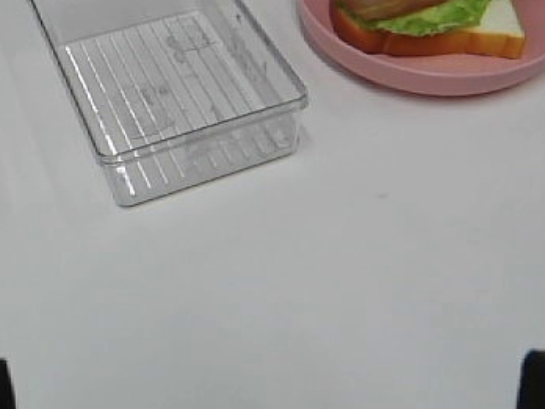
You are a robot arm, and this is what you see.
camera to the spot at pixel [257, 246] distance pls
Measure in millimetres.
I'd estimate 452 millimetres.
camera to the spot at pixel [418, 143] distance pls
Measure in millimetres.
I'd estimate 508 millimetres.
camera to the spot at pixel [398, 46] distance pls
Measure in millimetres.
I'd estimate 550 millimetres.
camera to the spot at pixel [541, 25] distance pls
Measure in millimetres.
I'd estimate 573 millimetres.
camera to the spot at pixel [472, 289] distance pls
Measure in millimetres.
I'd estimate 433 millimetres.
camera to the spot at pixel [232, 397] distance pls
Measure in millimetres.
I'd estimate 389 millimetres.
